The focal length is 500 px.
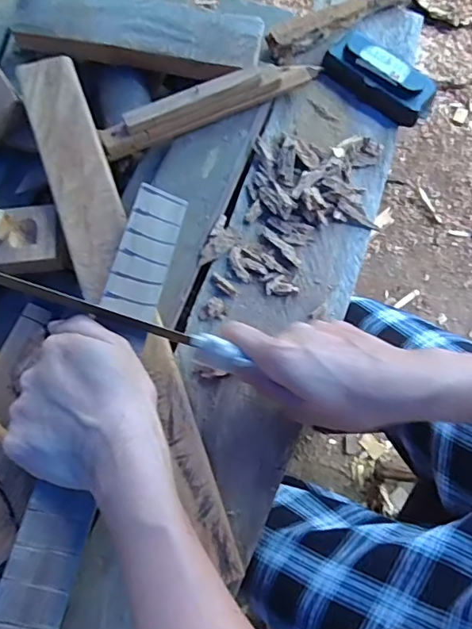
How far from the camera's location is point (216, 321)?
411 millimetres

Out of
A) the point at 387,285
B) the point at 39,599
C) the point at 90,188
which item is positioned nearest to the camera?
the point at 39,599

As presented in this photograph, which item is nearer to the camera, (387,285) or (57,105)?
(57,105)

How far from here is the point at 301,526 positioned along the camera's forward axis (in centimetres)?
47.7

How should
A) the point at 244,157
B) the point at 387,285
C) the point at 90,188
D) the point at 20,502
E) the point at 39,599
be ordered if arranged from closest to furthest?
the point at 39,599
the point at 20,502
the point at 90,188
the point at 244,157
the point at 387,285

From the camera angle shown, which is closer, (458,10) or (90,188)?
(90,188)

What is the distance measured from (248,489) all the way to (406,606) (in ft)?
0.508

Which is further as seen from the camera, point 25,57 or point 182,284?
point 25,57

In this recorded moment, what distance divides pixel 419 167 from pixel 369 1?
0.803 m

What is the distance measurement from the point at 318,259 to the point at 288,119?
144 mm

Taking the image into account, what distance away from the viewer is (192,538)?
0.841ft

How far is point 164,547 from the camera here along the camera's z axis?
0.248m

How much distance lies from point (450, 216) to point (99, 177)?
0.981 metres

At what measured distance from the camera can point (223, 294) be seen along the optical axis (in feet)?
1.358

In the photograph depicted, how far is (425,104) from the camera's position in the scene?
44.6cm

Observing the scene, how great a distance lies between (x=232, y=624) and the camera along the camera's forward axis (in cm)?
23.4

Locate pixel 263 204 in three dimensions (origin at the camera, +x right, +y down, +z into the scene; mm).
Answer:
(24, -96, 430)

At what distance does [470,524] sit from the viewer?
396 millimetres

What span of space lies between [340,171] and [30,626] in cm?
40.2

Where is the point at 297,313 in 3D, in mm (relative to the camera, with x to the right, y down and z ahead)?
(51, -1, 412)

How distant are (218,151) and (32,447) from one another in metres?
0.292

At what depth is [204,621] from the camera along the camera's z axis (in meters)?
0.229

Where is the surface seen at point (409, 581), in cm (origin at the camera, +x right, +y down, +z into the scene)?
(13.8, 21.1, 39.9)
